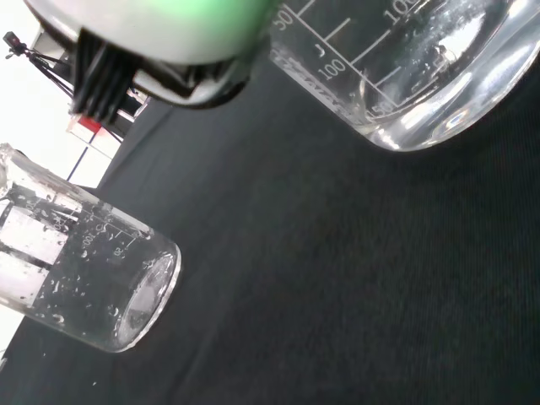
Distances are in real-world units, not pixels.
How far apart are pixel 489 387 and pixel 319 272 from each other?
0.226 feet

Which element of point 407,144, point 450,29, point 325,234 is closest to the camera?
point 450,29

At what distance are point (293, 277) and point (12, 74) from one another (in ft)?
9.471

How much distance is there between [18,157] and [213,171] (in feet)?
0.352

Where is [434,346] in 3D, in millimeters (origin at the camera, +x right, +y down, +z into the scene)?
(33, 30, 107)

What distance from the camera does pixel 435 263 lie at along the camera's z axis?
120mm

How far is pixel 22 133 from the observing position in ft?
9.069

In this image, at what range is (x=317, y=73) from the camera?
134 mm

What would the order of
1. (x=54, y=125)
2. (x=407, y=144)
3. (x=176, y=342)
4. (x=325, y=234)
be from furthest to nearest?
1. (x=54, y=125)
2. (x=176, y=342)
3. (x=325, y=234)
4. (x=407, y=144)

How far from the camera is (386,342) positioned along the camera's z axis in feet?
0.389

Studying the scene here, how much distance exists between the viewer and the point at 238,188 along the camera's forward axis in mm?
254

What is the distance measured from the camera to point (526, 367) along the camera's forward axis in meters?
0.089

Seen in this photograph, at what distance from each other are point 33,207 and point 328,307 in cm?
14.4

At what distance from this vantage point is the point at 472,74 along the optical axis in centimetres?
12.4

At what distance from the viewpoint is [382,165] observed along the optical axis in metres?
0.161

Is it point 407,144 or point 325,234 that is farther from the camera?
point 325,234

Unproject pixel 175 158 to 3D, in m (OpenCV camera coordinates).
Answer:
(-0.077, -0.036, 0.408)

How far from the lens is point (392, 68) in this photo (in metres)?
0.126

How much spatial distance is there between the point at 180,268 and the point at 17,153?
9.0 centimetres

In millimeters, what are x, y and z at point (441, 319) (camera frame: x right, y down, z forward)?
(36, 25, 110)

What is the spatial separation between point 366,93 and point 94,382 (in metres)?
0.213

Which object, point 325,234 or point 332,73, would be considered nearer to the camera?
point 332,73
